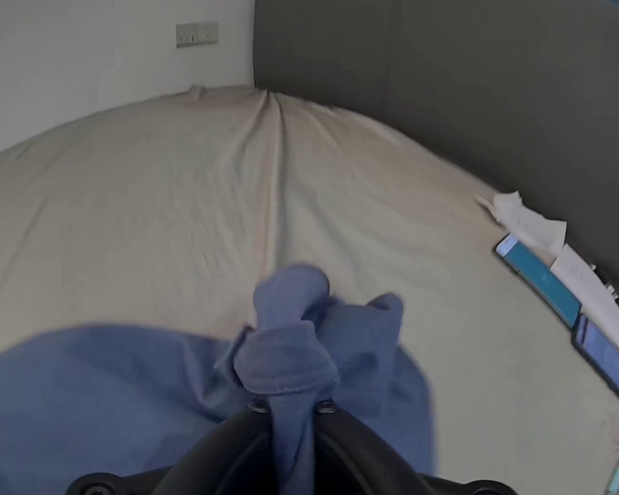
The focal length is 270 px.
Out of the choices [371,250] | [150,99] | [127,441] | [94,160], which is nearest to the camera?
[127,441]

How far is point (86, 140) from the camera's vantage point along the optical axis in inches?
19.77

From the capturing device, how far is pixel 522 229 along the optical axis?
0.36 m

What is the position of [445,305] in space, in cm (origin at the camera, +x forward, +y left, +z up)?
(23.6, -13.2, -5.3)

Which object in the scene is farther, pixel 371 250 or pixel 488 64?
pixel 488 64

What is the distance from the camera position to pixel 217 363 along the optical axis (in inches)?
6.12

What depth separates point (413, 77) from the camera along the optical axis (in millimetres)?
516

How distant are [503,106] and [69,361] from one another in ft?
2.29

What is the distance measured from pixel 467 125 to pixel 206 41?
3.365 ft

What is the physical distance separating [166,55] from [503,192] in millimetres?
1195

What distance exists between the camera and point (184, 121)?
22.90 inches

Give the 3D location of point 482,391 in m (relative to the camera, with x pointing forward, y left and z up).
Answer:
(0.171, -0.143, -0.114)

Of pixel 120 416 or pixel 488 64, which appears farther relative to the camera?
pixel 488 64

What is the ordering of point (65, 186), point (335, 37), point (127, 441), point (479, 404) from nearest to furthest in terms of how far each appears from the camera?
1. point (127, 441)
2. point (479, 404)
3. point (65, 186)
4. point (335, 37)

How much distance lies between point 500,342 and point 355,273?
16.2 cm

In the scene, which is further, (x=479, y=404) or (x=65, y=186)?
(x=65, y=186)

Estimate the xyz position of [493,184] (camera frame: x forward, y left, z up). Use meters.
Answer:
(0.468, -0.379, 0.136)

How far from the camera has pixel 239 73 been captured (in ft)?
3.39

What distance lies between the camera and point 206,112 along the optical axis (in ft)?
2.11

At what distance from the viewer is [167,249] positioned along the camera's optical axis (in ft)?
0.81

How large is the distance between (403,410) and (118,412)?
187 mm

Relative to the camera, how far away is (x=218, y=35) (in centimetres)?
86.9

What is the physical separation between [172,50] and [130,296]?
1.09m
